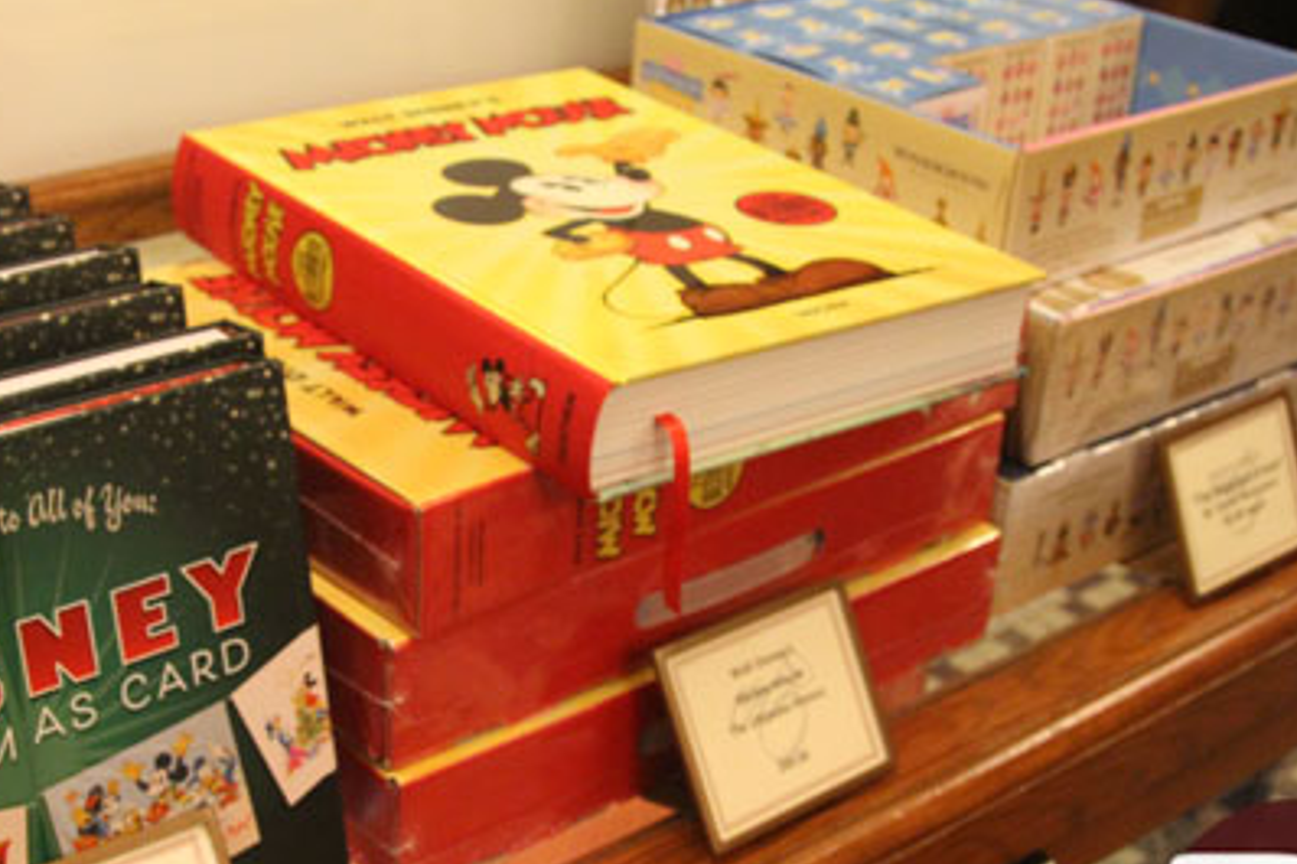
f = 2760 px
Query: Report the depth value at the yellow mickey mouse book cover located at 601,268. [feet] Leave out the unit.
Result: 4.3
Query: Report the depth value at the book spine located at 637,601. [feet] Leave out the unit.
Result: 4.3
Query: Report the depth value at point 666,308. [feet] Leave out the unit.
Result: 4.1
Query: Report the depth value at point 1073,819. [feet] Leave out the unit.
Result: 4.8
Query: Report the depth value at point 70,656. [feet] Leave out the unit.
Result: 3.8
